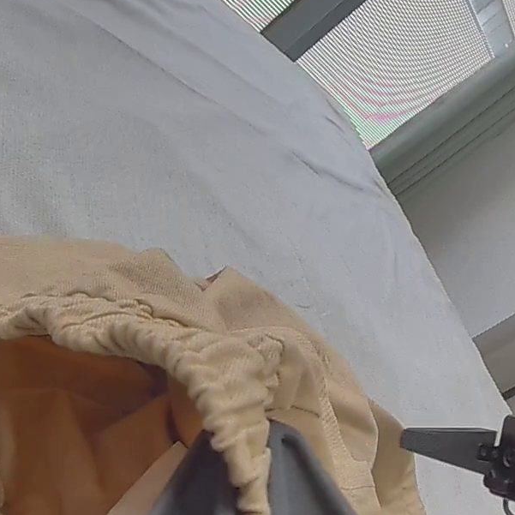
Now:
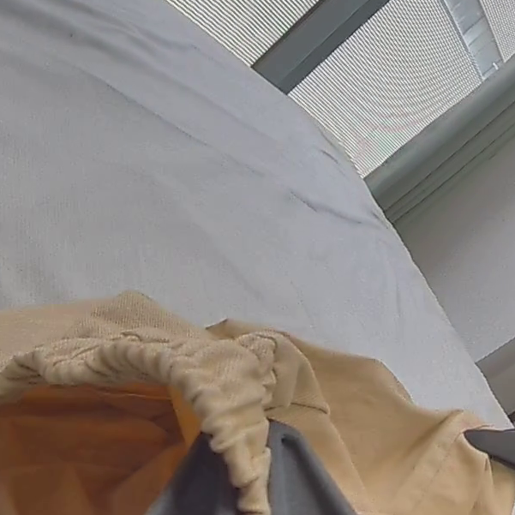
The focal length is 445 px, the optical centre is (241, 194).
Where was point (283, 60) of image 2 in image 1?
[291, 27]
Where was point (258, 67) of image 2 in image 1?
[266, 32]
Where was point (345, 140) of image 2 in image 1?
[351, 110]
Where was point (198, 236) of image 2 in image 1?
[198, 185]
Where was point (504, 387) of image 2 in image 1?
[500, 364]
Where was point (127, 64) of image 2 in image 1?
[134, 19]
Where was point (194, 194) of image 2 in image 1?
[196, 146]
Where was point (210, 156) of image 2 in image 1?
[213, 112]
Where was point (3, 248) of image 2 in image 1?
[5, 179]
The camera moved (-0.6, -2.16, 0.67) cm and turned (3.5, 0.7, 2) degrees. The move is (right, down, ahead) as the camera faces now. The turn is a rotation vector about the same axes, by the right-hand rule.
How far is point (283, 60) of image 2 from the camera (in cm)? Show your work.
Same point in image 1: (291, 27)
Lens distortion: too large to triangulate
Estimated depth ≈ 147.6 cm
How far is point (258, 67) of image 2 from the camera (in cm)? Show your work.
Same point in image 1: (266, 32)
Lens distortion: too large to triangulate
Estimated depth ≈ 152.1 cm
